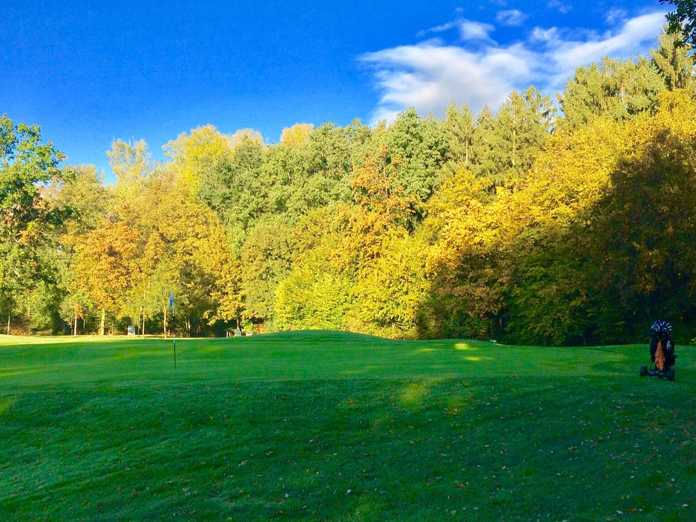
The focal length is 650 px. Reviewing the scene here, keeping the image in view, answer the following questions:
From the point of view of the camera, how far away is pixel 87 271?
185 feet

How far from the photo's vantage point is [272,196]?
207ft

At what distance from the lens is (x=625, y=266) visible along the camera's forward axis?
29.3 metres

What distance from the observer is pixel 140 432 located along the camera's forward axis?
420 inches

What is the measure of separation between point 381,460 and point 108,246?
51.6 meters

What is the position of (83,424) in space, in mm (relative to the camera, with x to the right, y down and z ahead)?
(-4641, 2865, 11146)

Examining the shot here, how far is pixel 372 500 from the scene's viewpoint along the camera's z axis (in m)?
8.11

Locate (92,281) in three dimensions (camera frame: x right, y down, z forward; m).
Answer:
(-22.21, 1.77, 55.16)

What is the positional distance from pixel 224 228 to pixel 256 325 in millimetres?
9953

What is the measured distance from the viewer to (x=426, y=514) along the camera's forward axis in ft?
25.2

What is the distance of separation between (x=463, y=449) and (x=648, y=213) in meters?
22.9

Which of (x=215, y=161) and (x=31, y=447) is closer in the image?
(x=31, y=447)

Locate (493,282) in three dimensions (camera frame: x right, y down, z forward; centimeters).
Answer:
(880, 128, 3958)

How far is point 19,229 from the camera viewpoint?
53.7m

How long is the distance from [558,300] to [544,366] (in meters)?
19.1

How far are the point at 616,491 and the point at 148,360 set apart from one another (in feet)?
50.0

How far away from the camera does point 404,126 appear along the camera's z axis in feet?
185

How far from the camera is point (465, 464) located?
927cm

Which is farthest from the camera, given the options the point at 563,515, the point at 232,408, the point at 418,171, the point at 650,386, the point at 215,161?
the point at 215,161

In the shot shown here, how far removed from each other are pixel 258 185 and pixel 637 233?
42204 mm

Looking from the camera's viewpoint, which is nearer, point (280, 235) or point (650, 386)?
point (650, 386)

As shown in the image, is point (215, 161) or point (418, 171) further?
point (215, 161)

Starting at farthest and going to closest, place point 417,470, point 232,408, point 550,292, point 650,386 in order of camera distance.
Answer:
point 550,292 > point 650,386 > point 232,408 > point 417,470
